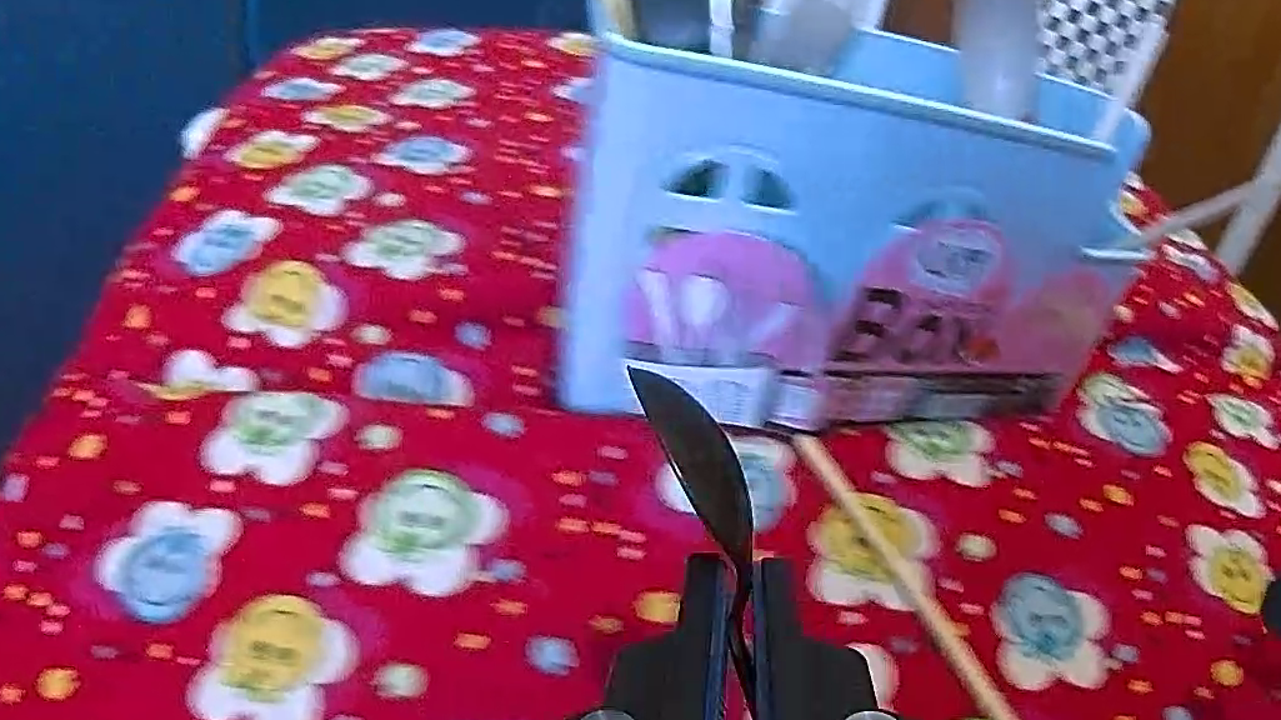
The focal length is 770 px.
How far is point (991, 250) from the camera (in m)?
0.212
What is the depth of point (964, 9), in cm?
22.1
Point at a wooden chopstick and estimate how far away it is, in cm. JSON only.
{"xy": [815, 455], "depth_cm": 23.0}
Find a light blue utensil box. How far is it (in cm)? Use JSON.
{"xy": [815, 251], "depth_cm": 20.0}
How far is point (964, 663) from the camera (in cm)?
18.5
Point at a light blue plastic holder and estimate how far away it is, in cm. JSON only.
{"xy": [815, 166], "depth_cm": 18.5}
